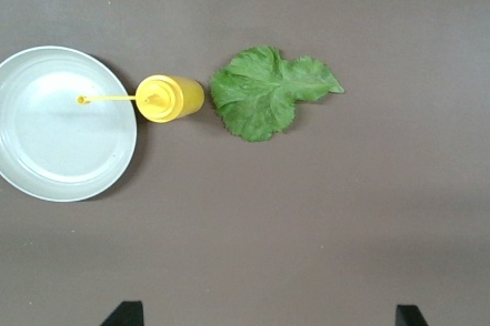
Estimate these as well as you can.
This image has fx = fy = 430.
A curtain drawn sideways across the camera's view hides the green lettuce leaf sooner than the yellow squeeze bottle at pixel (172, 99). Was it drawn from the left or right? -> right
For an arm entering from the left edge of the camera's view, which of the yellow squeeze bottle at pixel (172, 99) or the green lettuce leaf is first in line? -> the yellow squeeze bottle
